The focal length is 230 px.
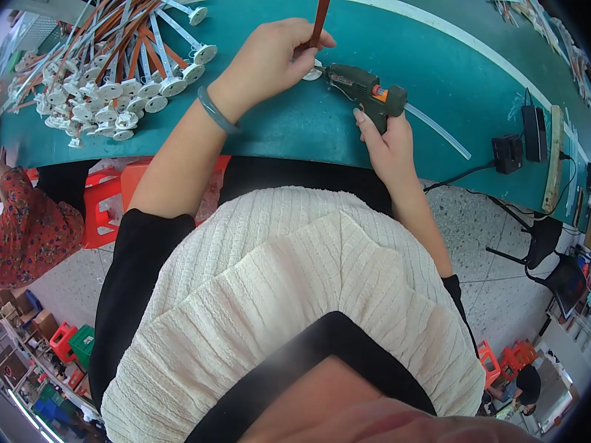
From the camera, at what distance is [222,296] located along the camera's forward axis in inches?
6.03

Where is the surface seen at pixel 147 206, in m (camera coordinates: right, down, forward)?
(-0.171, -0.018, 0.223)

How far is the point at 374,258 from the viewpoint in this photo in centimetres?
19.7

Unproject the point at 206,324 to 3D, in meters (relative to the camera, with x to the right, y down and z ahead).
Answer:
(-0.060, 0.071, 0.136)

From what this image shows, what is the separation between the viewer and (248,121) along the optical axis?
310 mm

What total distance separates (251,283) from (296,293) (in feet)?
0.11

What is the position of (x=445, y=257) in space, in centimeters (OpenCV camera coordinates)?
(24.1, 5.7, 30.3)

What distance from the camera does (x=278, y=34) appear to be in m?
0.15

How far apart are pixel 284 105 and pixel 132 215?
257 millimetres

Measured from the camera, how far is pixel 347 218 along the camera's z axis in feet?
0.71

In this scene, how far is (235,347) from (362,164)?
0.30m

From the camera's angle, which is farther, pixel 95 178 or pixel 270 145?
pixel 95 178

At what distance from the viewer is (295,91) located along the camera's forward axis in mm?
296

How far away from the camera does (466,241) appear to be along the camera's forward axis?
1.10m

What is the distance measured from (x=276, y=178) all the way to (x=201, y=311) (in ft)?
1.11

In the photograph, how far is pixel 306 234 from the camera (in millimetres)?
198

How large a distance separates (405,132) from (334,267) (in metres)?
0.19

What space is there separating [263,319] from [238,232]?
7.5cm

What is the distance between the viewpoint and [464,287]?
115.6 centimetres
